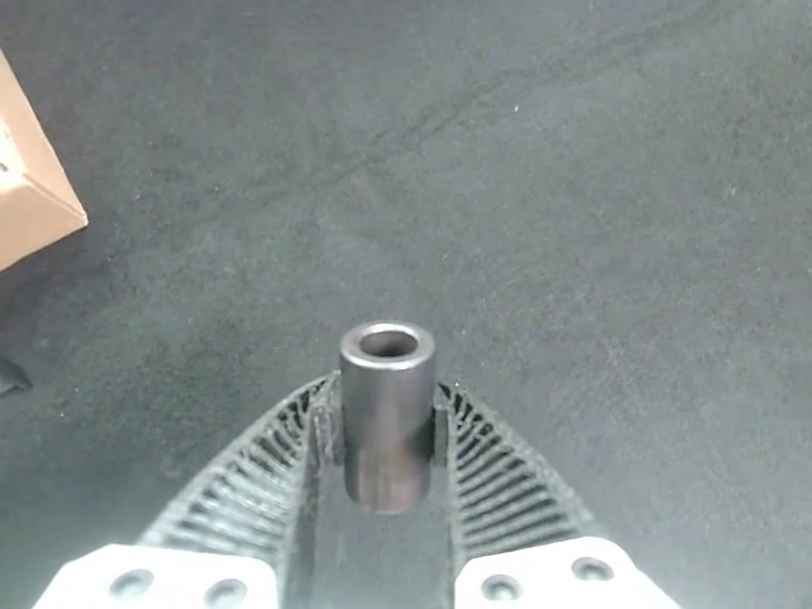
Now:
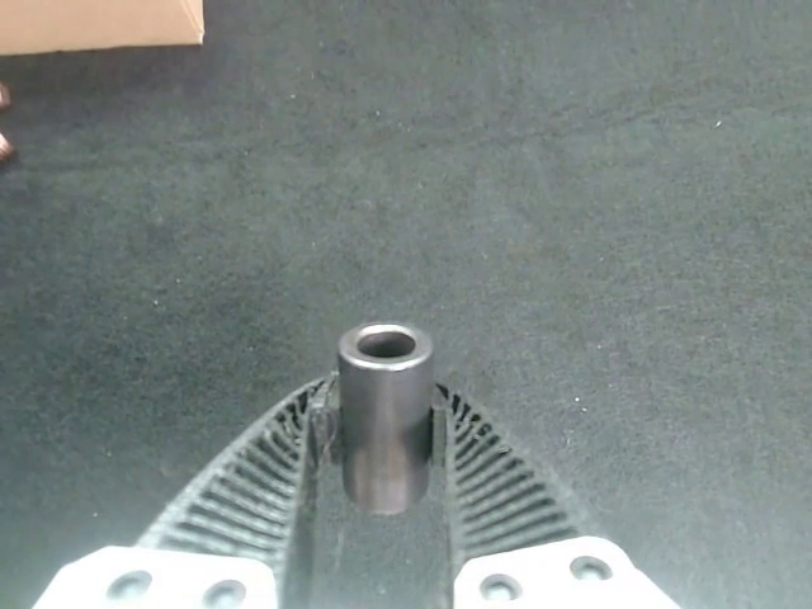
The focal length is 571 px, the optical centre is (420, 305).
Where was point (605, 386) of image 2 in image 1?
[478, 365]
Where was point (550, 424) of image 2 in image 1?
hidden
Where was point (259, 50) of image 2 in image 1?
[97, 165]
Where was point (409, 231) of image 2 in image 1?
[270, 283]
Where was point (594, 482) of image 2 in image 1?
hidden
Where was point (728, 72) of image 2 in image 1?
[514, 61]
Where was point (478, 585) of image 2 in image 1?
on the gripper
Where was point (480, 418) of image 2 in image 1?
on the gripper
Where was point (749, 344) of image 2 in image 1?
[592, 290]
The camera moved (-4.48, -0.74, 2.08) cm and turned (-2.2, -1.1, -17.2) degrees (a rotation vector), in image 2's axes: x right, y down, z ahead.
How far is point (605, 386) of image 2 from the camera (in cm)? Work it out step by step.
Match in image 1: (478, 365)
Lens distortion: small
With the camera's turn undone = (478, 365) rotated by (2.2, 1.1, 17.2) degrees = (472, 359)
Disparity in x = 472 - 605 = -133 px
Pixels from centre = 472 - 420 = 52 px
Depth = (focal length * move right - pixels from centre * move ahead) / disparity = (571 * (-4.48) - 52 * 2.08) / (-133) = (-2558.08 - 108.16) / (-133) = -2666.24 / (-133) = 20.0 cm
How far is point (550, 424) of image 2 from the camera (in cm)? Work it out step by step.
Match in image 1: hidden, so can't triangulate
Estimated depth ~ 19.6 cm
